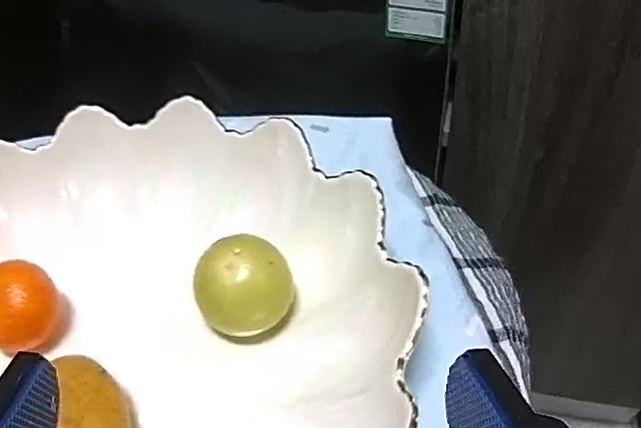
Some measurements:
If the tangerine seen at (19, 304) were dragged vertically to the bottom of the photo, would the bottom-left quarter contain it?
yes
Would pushing the tangerine seen at (19, 304) away from the green round fruit seen at (244, 299) send it rightward in this image?
no
